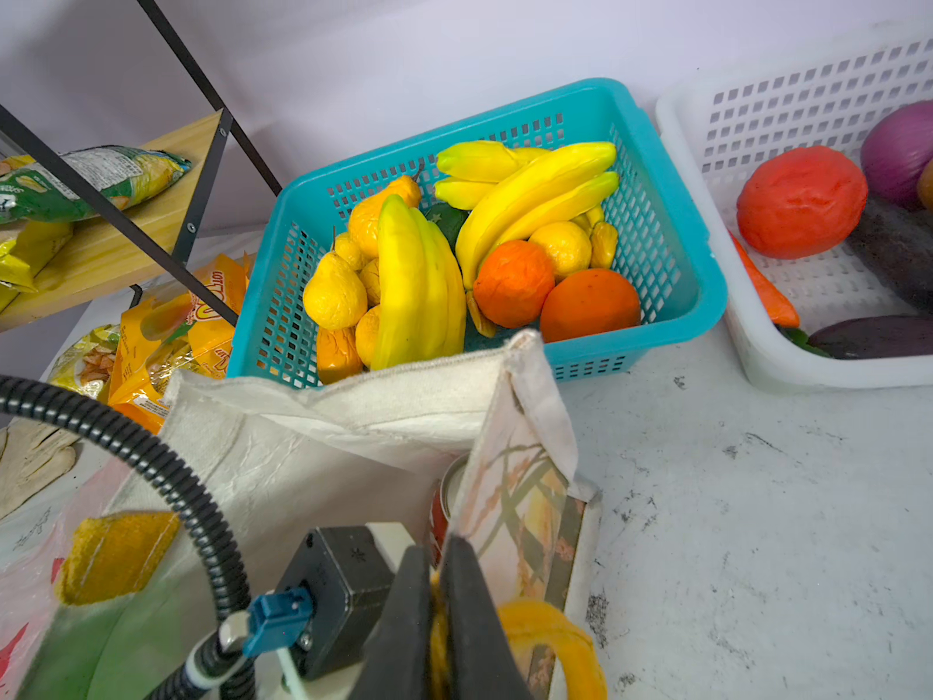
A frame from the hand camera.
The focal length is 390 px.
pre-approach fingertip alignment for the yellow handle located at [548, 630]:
Right 1 inch, then down 1 inch.
